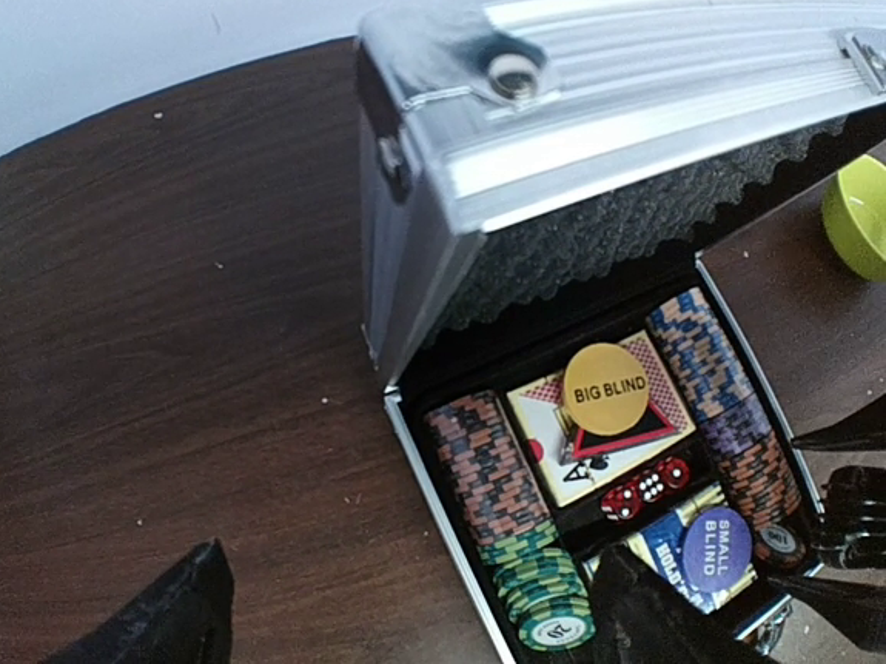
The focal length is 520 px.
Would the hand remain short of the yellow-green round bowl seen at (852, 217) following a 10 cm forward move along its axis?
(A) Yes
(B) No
(A) Yes
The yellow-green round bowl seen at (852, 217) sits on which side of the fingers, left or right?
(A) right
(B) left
(A) right
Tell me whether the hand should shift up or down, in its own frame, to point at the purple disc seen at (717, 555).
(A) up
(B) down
(B) down
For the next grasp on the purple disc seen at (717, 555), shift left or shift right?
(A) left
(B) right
(B) right
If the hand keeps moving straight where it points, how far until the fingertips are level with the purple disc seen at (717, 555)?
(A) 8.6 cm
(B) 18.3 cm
(A) 8.6 cm
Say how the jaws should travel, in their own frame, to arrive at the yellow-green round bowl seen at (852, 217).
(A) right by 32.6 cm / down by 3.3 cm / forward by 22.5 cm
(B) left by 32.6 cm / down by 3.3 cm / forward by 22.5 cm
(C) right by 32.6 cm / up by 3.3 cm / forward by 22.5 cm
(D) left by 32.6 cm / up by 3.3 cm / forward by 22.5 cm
(C) right by 32.6 cm / up by 3.3 cm / forward by 22.5 cm
